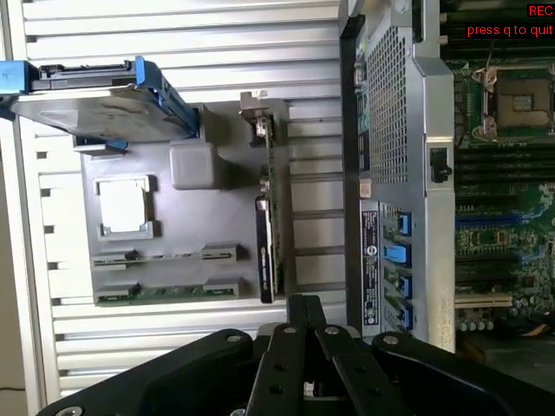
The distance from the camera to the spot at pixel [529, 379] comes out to 283 millimeters.
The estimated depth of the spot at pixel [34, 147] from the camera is 364 millimeters.
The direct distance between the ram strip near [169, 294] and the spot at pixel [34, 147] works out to 216 millimeters.
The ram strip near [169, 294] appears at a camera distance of 348 millimeters.
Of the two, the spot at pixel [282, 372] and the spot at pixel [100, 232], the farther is the spot at pixel [100, 232].
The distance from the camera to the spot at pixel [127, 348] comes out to 375 millimeters.
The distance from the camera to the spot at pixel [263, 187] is 293 millimeters.
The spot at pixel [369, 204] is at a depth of 349 millimeters.
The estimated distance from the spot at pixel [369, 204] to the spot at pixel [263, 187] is 121 millimeters.
